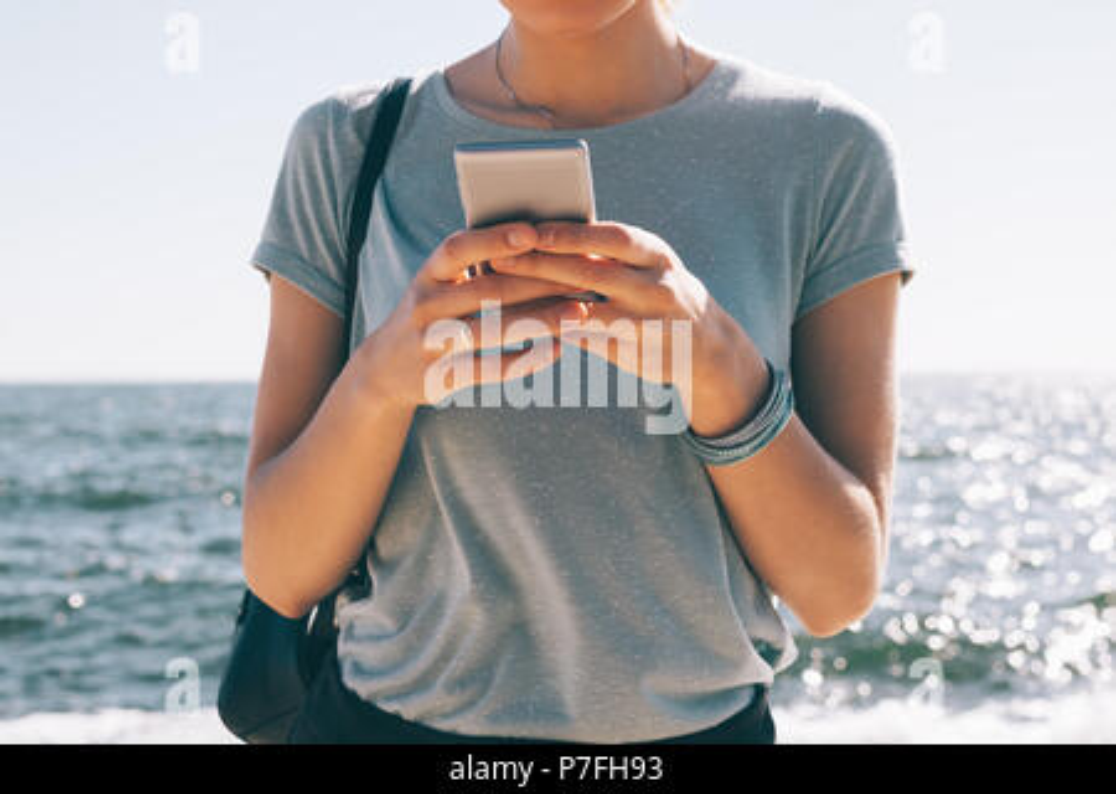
[request] How much jaw opening does the smartphone require? (Unit: centimeters)
[reply] 7.8 centimetres
[request] Between the silver necklace chain at 551,112 and the beaded wrap bracelet at 752,428, what's the distance? (Unit: centimeters)
[reply] 28.3 centimetres
[request] Which one is less deep in the scene, the silver necklace chain or the smartphone?
[reply] the smartphone
[request] Could you work out the distance between the smartphone at 527,184 and the gray t-shirt at 584,487? (Unit: centimeters)
[reply] 20.7 centimetres
[request] camera to the black bag distance pls
(Unit: centimeters)
[reply] 117.9 centimetres
[request] Longest visible extent of the beaded wrap bracelet? (Unit: centimeters)
[reply] 7.0 centimetres
